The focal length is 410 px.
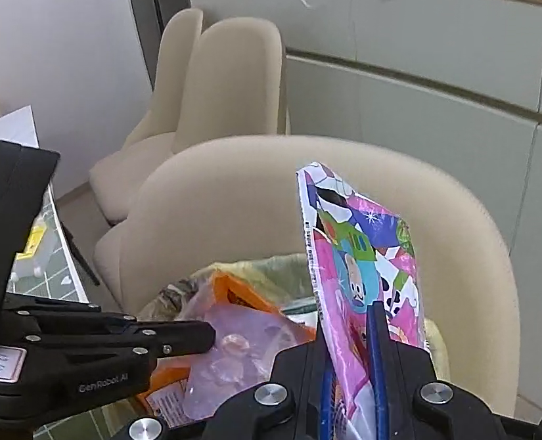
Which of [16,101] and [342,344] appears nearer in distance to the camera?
[342,344]

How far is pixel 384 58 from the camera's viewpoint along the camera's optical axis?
75.1cm

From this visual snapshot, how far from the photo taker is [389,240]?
145 mm

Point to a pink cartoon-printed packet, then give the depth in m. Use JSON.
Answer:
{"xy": [361, 259], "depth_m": 0.130}

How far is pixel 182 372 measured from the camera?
0.768 feet

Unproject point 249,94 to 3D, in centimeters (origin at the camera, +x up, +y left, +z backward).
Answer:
(27.0, 5.1, -85.6)

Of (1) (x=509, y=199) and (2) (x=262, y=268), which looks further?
(1) (x=509, y=199)

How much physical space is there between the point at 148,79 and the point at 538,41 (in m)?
2.162

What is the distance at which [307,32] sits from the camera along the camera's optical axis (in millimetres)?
908

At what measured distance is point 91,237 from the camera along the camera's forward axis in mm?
1940

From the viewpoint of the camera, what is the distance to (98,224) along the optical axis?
2.022 m

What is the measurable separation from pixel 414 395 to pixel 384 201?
22.6cm

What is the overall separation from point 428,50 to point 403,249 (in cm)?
63.9

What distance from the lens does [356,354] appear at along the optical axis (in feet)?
0.331

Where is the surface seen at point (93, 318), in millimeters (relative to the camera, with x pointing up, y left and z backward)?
(-55, 103, -213)

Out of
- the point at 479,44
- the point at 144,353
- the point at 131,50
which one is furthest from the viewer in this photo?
the point at 131,50

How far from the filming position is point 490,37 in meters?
0.532

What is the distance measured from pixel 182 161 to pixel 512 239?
636 millimetres
